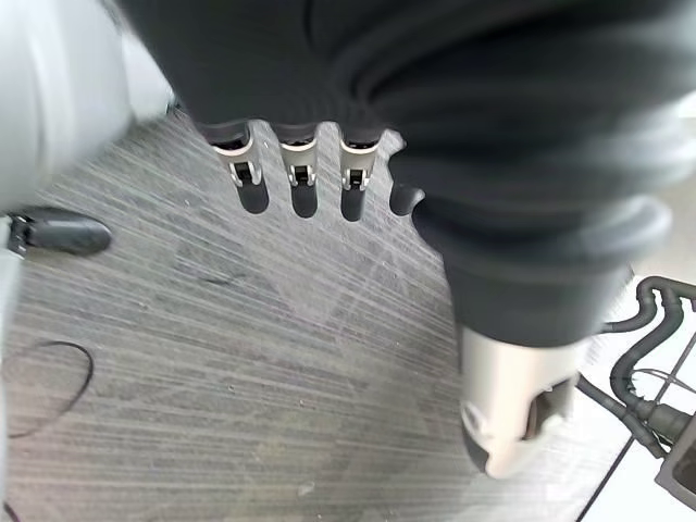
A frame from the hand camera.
distance the spot at pixel [313, 502] and the spot at pixel [331, 241]
a: 56.9 centimeters b: 82.4 centimeters c: 173.3 centimeters d: 119.5 centimeters
b
What is the distance between the spot at pixel [388, 374] and the spot at pixel [153, 463], measured point to point?
a: 61.2 centimeters b: 90.9 centimeters
a
Would you say the spot at pixel [153, 463] or the spot at pixel [388, 374] is farther from the camera?
a: the spot at pixel [153, 463] b: the spot at pixel [388, 374]
b
how far is the spot at pixel [668, 480] from the spot at pixel [175, 333] in real life
a: 104.5 centimeters b: 59.1 centimeters
a
what depth is the spot at pixel [668, 480] at
a: 68.7 centimeters b: 147.0 centimeters c: 15.0 centimeters d: 32.2 centimeters
a
Depth estimate for the spot at pixel [331, 241], please.
a: 45.1 centimeters b: 75.9 centimeters c: 127.9 centimeters
b
I'd like the distance from the camera to the spot at pixel [175, 333].
a: 66.5 centimeters b: 340.7 centimeters c: 114.7 centimeters d: 197.7 centimeters
a
